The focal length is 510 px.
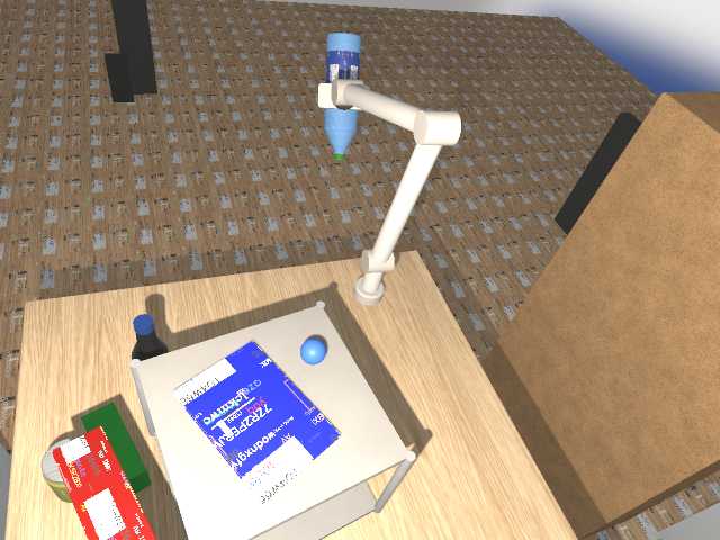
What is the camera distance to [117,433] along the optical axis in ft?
2.77

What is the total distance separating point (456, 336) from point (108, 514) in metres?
0.82

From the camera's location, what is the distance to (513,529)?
92.2 centimetres

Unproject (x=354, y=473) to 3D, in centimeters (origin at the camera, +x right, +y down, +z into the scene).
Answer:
(-0.7, 28.1, 70.0)

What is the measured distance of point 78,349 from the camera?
1005mm

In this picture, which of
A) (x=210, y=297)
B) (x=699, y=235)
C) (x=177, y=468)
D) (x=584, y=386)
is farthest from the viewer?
(x=584, y=386)

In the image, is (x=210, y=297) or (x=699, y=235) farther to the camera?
(x=699, y=235)

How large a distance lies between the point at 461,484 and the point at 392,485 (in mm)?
225

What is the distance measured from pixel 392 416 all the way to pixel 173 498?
428 millimetres

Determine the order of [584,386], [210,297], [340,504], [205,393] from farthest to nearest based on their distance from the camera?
[584,386]
[210,297]
[340,504]
[205,393]

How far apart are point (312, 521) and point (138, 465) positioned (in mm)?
301

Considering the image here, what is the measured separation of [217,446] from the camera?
0.68 meters

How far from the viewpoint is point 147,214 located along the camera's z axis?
2.54 meters

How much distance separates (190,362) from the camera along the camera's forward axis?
30.22 inches

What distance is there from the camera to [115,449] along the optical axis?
828 mm

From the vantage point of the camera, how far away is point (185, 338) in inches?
41.96

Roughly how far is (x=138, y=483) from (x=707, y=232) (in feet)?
4.40

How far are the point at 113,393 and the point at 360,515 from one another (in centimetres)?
51.4

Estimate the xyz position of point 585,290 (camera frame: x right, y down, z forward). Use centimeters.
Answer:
(71.8, 6.6, 160.9)

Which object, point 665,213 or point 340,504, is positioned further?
point 665,213

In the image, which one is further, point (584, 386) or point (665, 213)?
point (584, 386)

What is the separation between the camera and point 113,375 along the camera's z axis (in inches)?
38.67

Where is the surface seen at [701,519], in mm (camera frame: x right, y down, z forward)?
(1170, 854, 1732)
